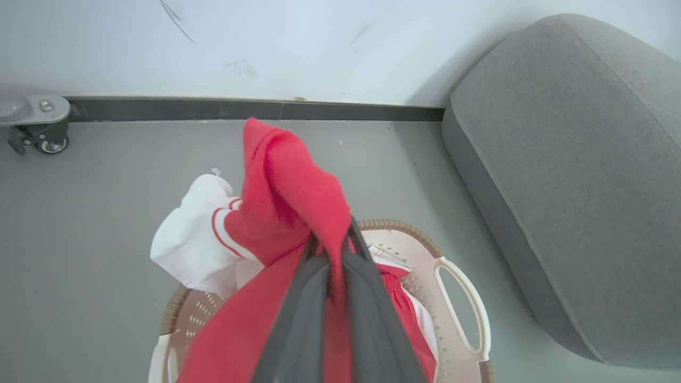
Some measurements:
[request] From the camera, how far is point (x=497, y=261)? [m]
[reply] 0.543 m
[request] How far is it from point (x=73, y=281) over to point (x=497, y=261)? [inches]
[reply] 27.3 in
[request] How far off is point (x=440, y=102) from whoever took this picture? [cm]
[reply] 64.6 cm
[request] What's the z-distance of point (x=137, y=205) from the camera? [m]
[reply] 0.363 m
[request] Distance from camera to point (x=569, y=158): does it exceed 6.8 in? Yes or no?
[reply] Yes
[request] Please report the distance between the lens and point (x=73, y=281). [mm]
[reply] 298 mm
